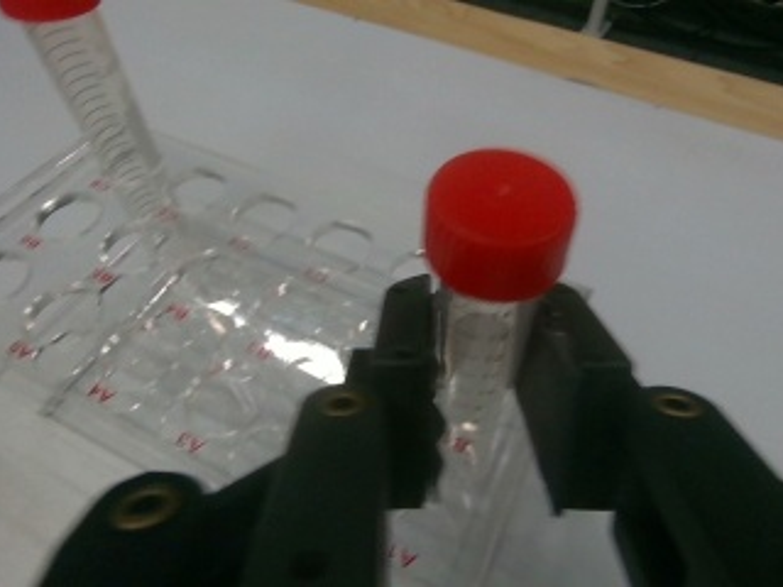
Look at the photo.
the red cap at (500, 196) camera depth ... 0.061 m.
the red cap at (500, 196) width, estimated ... 0.016 m.
